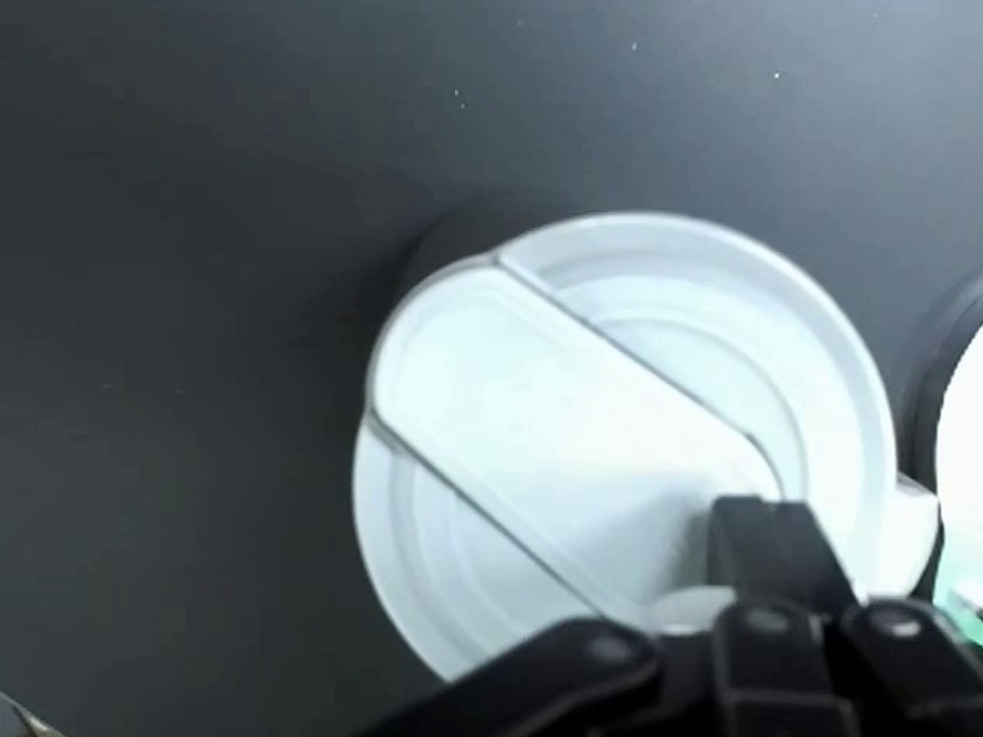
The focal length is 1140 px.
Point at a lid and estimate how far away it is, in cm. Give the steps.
Pixel: (623, 370)
Endpoints: (354, 478), (879, 378)
Size in pixels = sqrt((879 - 354)^2 + (478 - 378)^2) = 534 px
True size ≈ 8.5 cm
Distance from the camera = focal length * true size / size in pixels = 1140 * 8.5 / 534 = 18.1 cm
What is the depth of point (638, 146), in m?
0.395
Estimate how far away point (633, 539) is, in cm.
17.6
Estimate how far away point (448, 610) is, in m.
0.179
